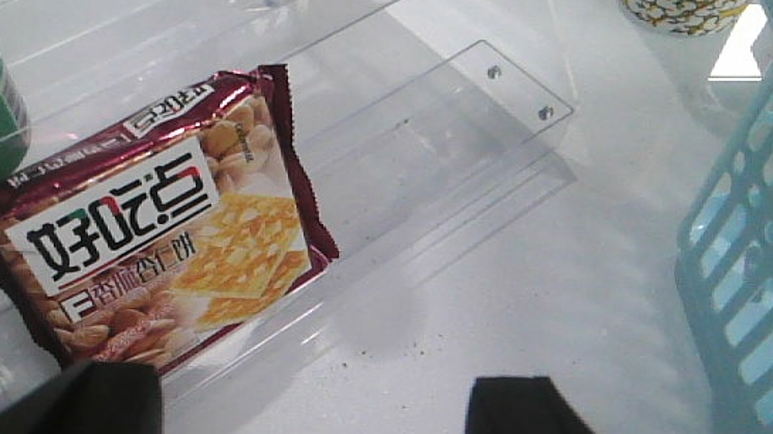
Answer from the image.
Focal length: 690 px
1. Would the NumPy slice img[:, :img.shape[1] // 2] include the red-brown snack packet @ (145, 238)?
Yes.
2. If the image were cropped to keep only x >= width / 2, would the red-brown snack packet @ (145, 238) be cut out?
Yes.
